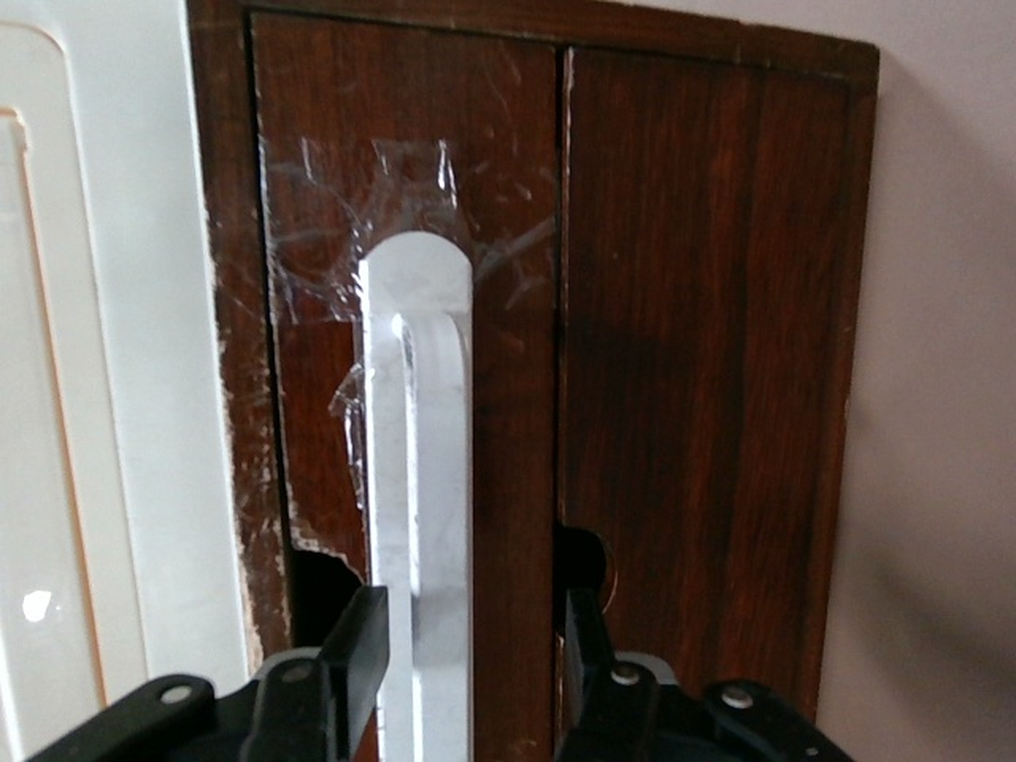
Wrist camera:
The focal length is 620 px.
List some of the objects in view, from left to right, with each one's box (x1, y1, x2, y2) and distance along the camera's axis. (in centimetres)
white door: [0, 24, 146, 760], 17.2 cm
dark brown wooden cabinet: [190, 0, 878, 760], 19.0 cm
clear plastic tape: [268, 140, 556, 510], 16.5 cm
white door handle: [359, 232, 473, 762], 16.4 cm

